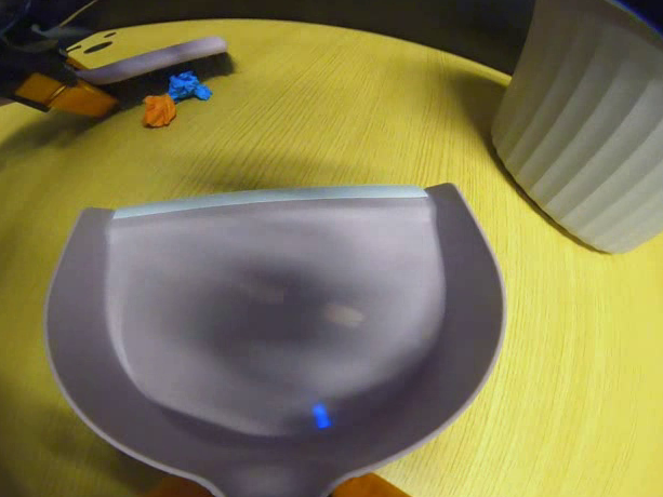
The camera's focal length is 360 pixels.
In this image, the depth of the spot at (254, 78) is roughly 0.30 metres.
From where the picture was taken, the spot at (518, 344) is about 0.18 metres away.
Looking through the camera, the spot at (336, 68) is about 0.33 metres away.
Going straight from the spot at (414, 458) to the spot at (509, 250) covers 0.16 metres.
